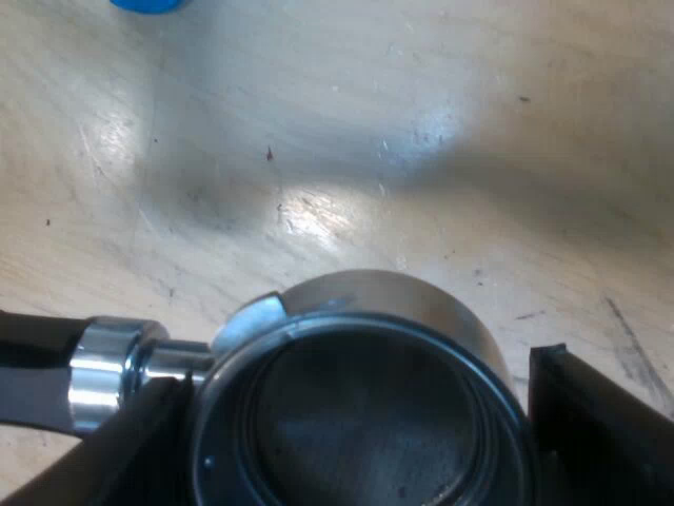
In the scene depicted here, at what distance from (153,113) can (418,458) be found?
20.4 centimetres

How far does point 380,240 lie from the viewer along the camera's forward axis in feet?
0.876

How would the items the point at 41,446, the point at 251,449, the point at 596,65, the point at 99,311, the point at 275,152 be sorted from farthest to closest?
the point at 41,446 → the point at 99,311 → the point at 275,152 → the point at 596,65 → the point at 251,449

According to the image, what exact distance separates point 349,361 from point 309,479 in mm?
26

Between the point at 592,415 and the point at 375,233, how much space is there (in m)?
0.181

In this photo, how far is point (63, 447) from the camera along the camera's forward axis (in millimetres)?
338

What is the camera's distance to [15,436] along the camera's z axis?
34.4cm

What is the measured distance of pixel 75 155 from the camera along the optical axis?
291mm

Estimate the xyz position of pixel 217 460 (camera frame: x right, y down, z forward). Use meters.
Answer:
(-0.023, 0.034, 0.114)

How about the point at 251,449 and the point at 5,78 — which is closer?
the point at 251,449

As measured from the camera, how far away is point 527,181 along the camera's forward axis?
247 mm

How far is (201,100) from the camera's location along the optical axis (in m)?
0.270

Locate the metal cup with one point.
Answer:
[369,300]

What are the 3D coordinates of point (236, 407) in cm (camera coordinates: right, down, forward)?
(-2.0, 2.6, 11.9)

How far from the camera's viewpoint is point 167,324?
30.3 centimetres

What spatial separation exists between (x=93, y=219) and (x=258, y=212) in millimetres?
81

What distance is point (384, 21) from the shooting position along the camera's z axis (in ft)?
0.801

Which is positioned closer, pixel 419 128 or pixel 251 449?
pixel 251 449
